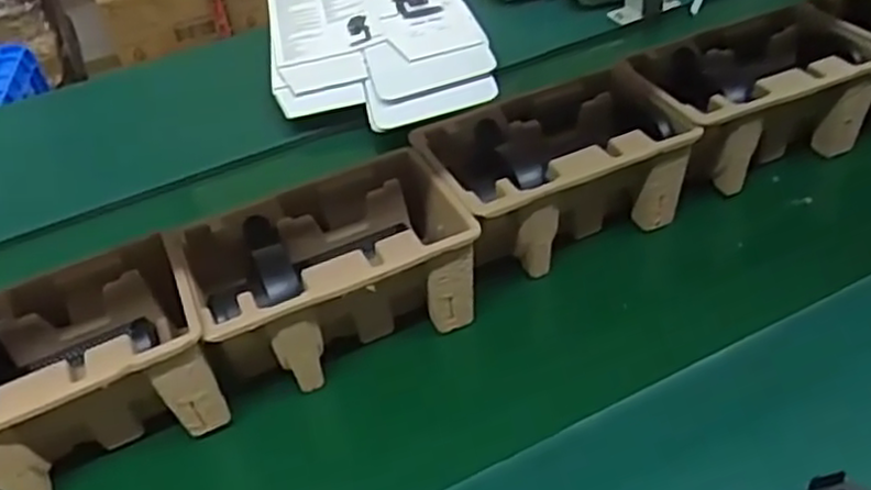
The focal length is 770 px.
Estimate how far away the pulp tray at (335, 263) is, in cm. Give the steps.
Endpoints: (203, 328), (481, 228)
Actual size ≈ 24.9 cm
Size in pixels = √((481 - 203)² + (328 - 228)²) = 295 px
Distance from the camera = focal length × actual size / size in pixels = 770 × 24.9 / 295 = 65.0 cm
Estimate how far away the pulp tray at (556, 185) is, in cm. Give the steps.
Endpoints: (466, 204), (702, 128)
Actual size ≈ 23.0 cm
Size in pixels = √((702 - 466)² + (204 - 128)²) = 248 px
Distance from the camera = focal length × actual size / size in pixels = 770 × 23.0 / 248 = 71.4 cm
